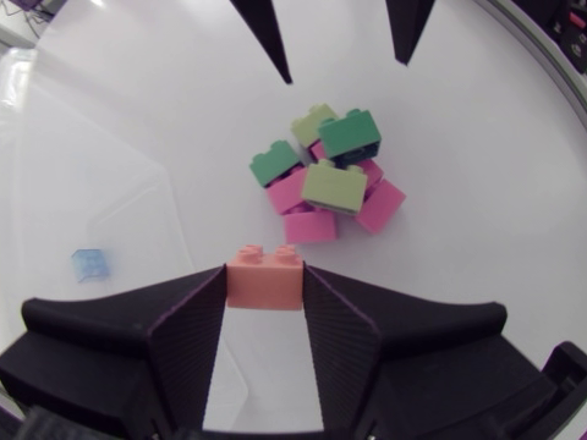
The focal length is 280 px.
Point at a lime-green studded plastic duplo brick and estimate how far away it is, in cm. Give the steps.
Pixel: (333, 188)
Edges: (306, 178), (363, 193)
Size in pixels = √((363 − 306)² + (193 − 178)²) = 59 px
Real size ≈ 3.1 cm
Depth = focal length × real size / size in pixels = 280 × 3.1 / 59 = 14.7 cm
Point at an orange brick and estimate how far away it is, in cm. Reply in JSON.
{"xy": [263, 274], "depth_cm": 10.5}
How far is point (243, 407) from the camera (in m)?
0.193
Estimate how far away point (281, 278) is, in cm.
10.5
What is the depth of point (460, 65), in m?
0.179
